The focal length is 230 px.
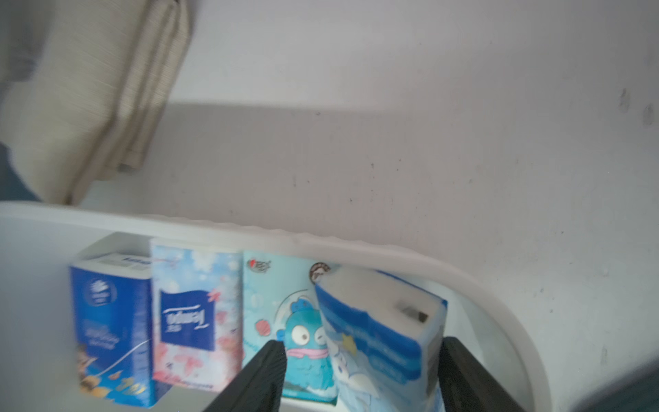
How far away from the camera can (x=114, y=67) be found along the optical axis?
0.124 meters

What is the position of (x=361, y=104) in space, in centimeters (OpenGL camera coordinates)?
(1.2, 5.8, -13.2)

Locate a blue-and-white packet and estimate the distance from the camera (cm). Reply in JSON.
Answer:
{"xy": [381, 321], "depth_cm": 7.1}

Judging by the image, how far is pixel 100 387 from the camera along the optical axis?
128 millimetres

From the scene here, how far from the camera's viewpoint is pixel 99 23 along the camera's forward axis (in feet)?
0.385

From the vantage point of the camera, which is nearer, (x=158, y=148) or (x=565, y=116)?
(x=565, y=116)

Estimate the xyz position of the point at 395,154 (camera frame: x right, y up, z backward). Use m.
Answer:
(0.032, 0.031, -0.133)

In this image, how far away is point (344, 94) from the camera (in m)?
0.133

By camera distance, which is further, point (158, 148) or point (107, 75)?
point (158, 148)

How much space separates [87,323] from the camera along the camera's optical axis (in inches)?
4.84

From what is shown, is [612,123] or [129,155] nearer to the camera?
[612,123]

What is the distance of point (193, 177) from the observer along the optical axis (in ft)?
0.485

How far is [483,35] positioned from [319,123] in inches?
3.80

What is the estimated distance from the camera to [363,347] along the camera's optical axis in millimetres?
77

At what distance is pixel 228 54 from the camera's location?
13.7 cm

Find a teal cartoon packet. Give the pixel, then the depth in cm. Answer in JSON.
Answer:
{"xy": [281, 303], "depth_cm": 10.5}

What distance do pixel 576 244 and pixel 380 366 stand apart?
5.16 inches

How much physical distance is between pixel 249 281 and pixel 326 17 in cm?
13.8

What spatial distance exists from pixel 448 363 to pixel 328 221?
0.087 meters
